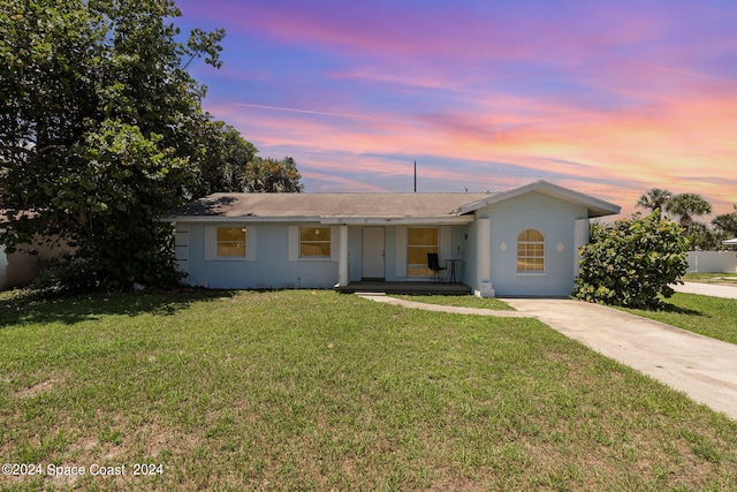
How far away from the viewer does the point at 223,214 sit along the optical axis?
43.0 feet

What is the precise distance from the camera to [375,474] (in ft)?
9.98

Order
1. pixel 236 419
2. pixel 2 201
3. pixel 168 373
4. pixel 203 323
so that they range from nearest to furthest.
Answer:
pixel 236 419
pixel 168 373
pixel 203 323
pixel 2 201

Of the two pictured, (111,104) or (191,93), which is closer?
(111,104)

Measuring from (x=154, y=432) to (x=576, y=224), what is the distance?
11742mm

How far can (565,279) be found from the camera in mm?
11812

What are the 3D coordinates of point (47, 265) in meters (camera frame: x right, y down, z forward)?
(-12.37, 0.75, 14.93)

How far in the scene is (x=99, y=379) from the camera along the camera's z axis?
15.5 feet

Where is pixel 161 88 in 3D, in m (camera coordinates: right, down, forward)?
(-6.74, -5.14, 12.62)

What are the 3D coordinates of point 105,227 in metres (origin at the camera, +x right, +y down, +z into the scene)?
(-8.15, -0.57, 12.00)

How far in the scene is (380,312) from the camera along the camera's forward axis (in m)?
8.74

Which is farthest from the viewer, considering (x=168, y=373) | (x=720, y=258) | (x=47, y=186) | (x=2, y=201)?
(x=720, y=258)

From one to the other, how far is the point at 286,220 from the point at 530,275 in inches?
311

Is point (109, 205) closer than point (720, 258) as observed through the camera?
Yes

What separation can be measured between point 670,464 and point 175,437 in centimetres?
427

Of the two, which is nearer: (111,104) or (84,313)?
(84,313)

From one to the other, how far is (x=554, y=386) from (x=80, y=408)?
17.3 feet

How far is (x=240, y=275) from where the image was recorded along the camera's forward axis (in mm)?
13414

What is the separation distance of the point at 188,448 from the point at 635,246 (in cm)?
1125

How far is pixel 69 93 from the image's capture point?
10.5 meters

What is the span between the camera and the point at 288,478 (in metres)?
3.00

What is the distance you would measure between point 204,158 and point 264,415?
11797 mm

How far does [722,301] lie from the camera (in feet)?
40.2
